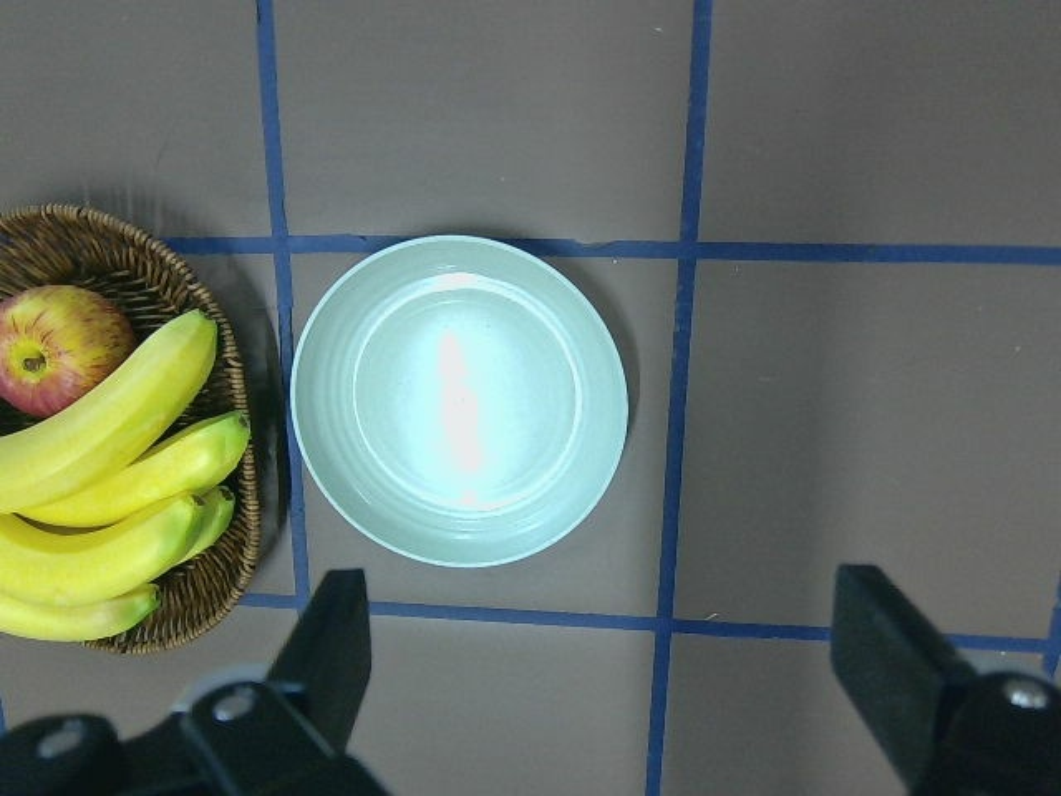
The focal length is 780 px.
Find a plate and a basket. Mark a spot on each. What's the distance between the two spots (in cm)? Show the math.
Plate: at (458, 385), depth: about 46.4 cm
Basket: at (53, 244), depth: about 45.0 cm
Offset in the image plane: about 24.8 cm
Depth offset = 46.4 - 45.0 = 1.4 cm
Total distance = sqrt(offset in the image plane^2 + depth offset^2) = sqrt(24.8^2 + 1.4^2) = 24.8 cm
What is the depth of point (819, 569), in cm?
47.9
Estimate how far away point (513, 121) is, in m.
0.432
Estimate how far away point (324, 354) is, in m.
0.454
